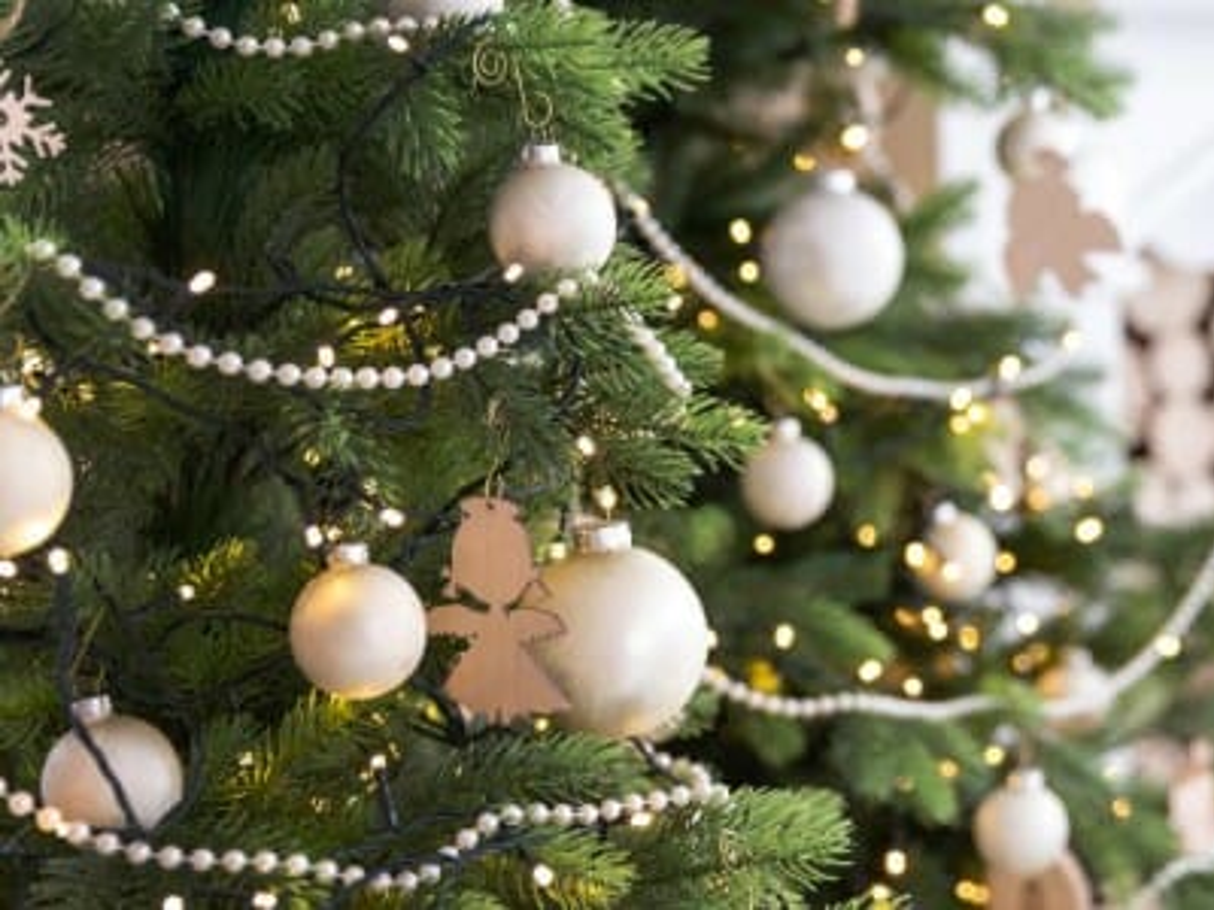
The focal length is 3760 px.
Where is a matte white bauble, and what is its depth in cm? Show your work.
Pixel: (623, 635)
Edge pixels: (605, 526), (638, 735)
Span in the image = √((638 - 605)² + (735 - 526)²) = 212 px
Actual span ≈ 8.3 cm
Distance = focal length × actual span / span in the image = 3760 × 8.3 / 212 = 147.2 cm
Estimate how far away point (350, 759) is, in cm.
151.2
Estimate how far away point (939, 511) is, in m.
2.138
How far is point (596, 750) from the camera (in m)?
1.512
